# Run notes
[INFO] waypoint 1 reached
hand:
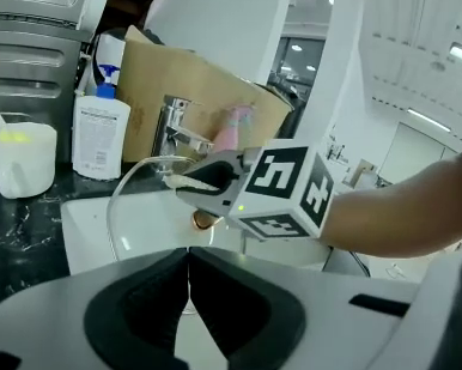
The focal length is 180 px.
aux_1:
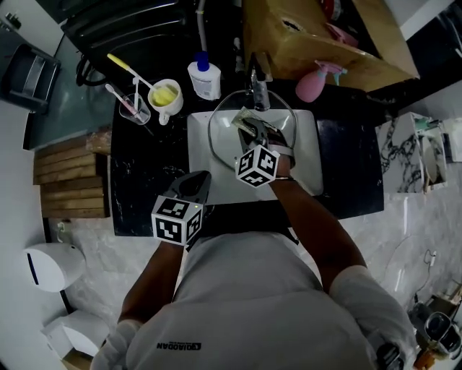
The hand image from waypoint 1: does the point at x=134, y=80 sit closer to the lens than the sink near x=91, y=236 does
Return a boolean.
False
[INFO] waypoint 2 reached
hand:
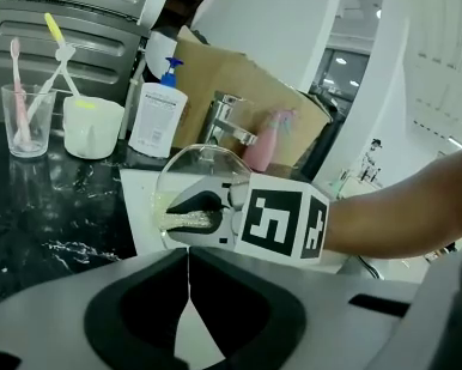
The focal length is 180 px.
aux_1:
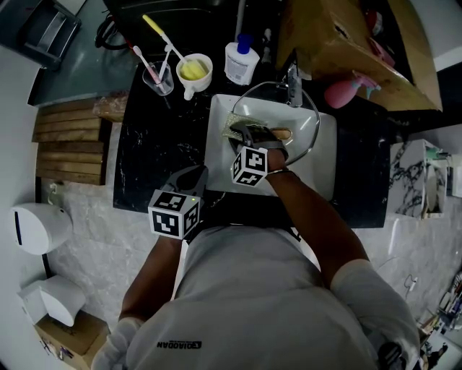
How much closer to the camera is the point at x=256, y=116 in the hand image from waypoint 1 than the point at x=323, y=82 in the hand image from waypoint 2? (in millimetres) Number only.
4172
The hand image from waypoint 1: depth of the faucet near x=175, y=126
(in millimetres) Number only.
342
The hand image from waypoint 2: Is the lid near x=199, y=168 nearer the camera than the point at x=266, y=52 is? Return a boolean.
True
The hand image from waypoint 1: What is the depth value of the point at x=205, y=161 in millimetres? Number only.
269
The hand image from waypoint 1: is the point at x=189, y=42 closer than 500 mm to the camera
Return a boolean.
False
